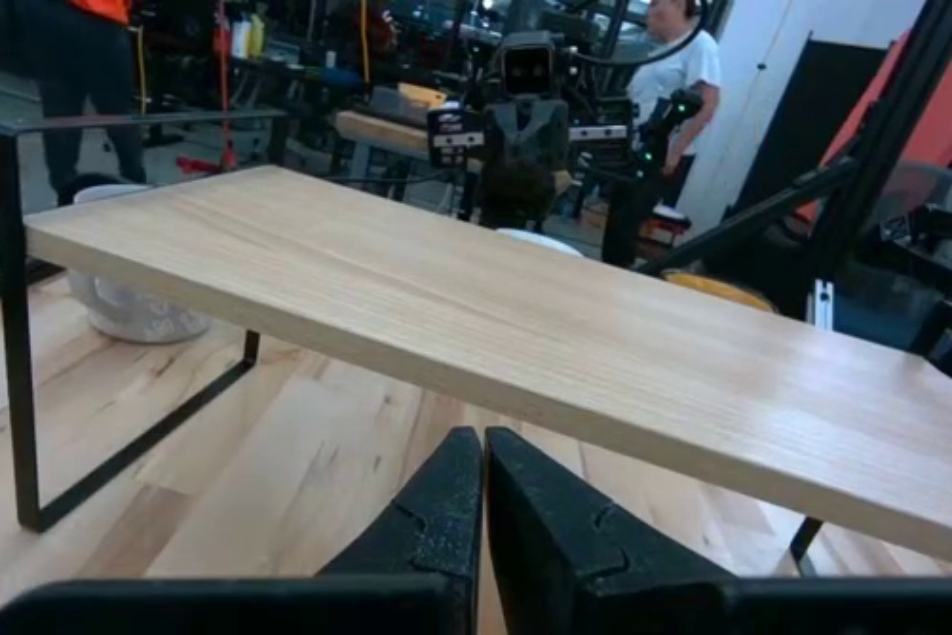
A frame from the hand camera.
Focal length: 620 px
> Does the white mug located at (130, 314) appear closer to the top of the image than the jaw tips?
Yes.
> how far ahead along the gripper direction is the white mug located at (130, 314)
The white mug located at (130, 314) is 34.6 cm ahead.
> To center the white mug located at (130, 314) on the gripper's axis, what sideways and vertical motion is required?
To center the white mug located at (130, 314) on the tool axis, the gripper moves 23.4 cm to the left and 7.9 cm down.
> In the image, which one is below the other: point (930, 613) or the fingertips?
In the image, point (930, 613) is below the fingertips.
